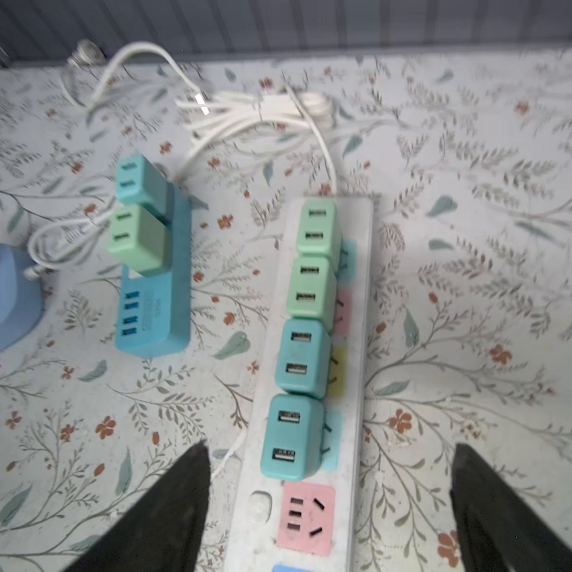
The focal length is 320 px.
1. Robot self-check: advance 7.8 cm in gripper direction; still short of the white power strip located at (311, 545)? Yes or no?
no
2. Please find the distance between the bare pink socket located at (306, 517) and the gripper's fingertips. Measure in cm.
14.0 cm
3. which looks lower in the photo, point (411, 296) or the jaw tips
the jaw tips
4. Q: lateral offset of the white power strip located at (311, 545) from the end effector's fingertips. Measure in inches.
left by 0.4 in
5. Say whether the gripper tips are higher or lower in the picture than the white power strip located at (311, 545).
higher
